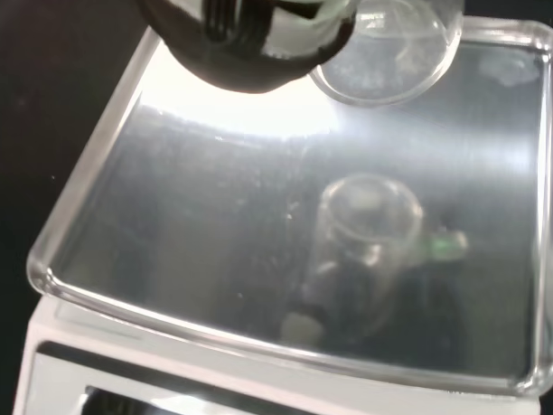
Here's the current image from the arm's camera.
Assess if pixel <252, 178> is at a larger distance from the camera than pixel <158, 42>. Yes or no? No.
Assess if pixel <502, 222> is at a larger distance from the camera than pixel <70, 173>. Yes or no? No.
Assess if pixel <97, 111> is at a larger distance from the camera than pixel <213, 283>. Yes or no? Yes.
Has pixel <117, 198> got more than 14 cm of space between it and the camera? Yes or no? Yes.
